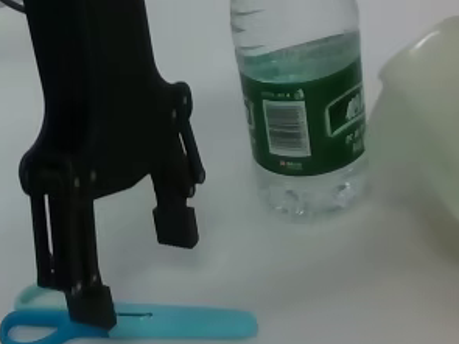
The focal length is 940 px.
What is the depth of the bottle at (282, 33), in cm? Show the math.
Real size ≈ 5.8 cm
Endpoints: (234, 42), (359, 21)
Size in pixels = √((359 - 234)² + (42 - 21)²) = 127 px
Distance from the camera = focal length · real size / size in pixels = 940 · 5.8 / 127 = 42.9 cm
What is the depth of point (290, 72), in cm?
44.1
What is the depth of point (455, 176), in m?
0.469
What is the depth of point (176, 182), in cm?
42.9
